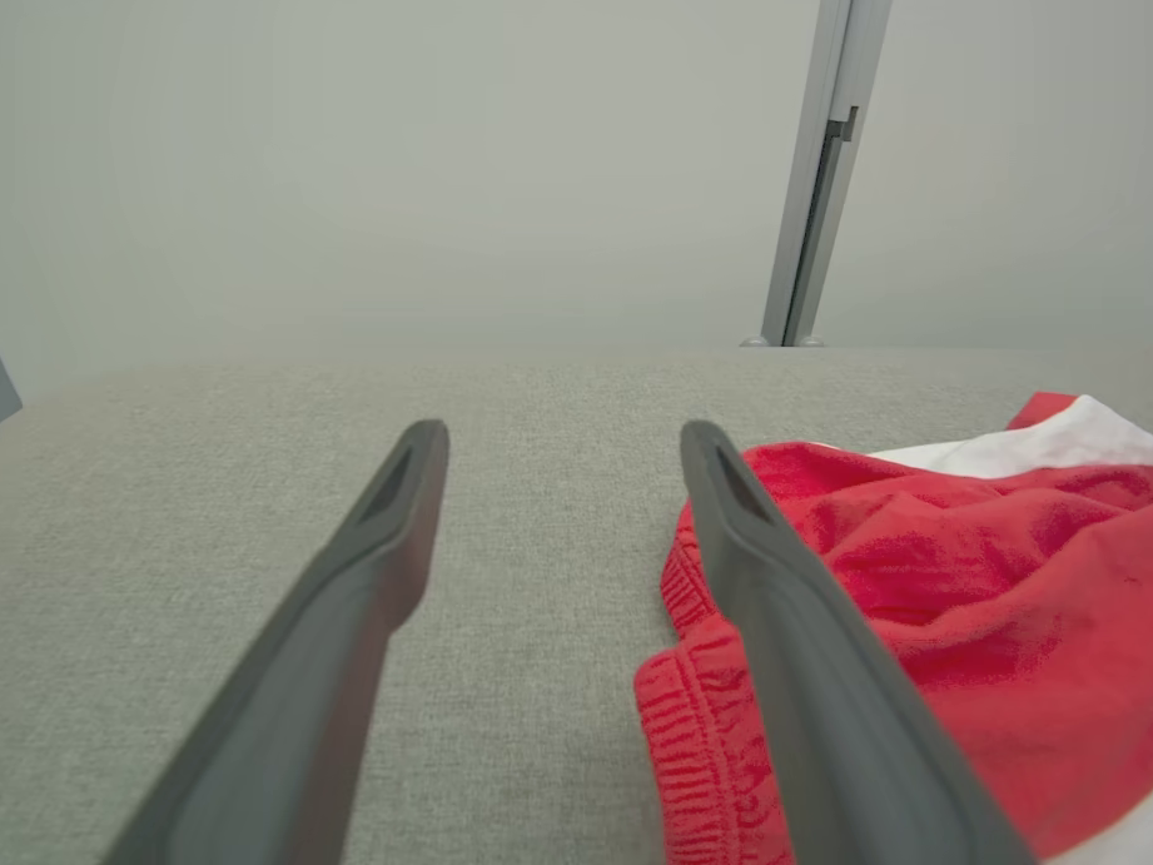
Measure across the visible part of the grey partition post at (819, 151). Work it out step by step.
Real size ~ 6.7 cm
Edge pixels: (795, 147), (854, 158)
Size in pixels = sqrt((854 - 795)**2 + (158 - 147)**2) = 60 px
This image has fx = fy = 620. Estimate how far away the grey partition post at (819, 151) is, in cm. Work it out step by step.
Depth = focal length * real size / size in pixels = 620 * 6.7 / 60 = 69.2 cm
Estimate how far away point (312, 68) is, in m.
0.61
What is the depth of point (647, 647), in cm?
21.8
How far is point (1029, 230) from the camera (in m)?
0.70
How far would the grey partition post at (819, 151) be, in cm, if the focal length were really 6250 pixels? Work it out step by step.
Depth = focal length * real size / size in pixels = 6250 * 6.7 / 60 = 697.9 cm
